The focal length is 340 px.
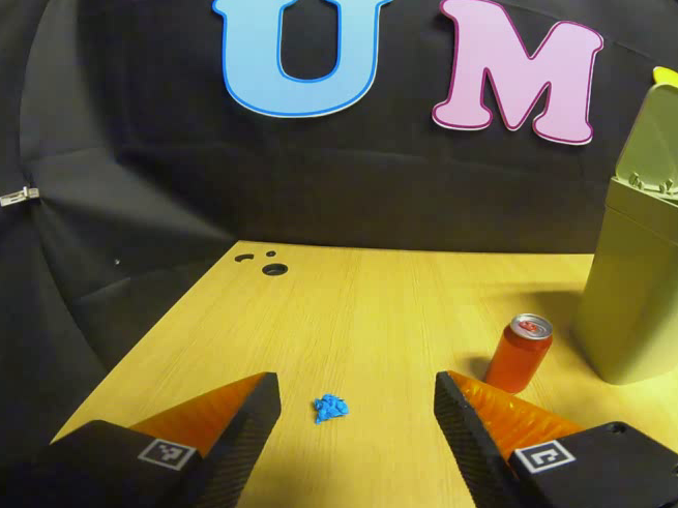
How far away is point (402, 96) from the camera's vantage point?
1.763ft

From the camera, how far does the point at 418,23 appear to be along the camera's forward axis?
0.45 metres

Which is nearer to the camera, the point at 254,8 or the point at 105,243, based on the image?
the point at 254,8

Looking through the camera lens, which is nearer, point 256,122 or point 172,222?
point 256,122

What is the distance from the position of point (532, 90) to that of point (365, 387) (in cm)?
65.1

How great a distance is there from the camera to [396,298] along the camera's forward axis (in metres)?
0.57

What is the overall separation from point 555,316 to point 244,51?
784 mm

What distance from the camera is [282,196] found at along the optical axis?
0.67 metres

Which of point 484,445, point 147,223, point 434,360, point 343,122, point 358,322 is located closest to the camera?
point 484,445

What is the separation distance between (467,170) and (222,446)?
0.65 m

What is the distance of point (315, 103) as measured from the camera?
0.54 m

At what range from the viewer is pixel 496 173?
0.60 metres

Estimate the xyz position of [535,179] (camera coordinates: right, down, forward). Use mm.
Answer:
(409, -170, 586)

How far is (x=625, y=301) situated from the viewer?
1.016 ft

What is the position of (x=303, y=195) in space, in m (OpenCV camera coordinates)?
(-0.073, -0.137, 0.670)

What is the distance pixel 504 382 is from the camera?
0.35 metres

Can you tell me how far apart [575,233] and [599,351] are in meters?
0.36

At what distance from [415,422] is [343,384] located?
4.17 inches

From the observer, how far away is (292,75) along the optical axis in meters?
0.51

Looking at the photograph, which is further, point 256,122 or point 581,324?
point 256,122

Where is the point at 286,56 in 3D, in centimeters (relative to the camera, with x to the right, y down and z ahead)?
(-10.0, -39.8, 48.9)

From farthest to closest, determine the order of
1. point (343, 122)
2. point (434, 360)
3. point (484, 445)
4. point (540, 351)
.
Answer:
point (343, 122)
point (434, 360)
point (540, 351)
point (484, 445)

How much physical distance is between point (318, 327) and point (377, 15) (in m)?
0.61
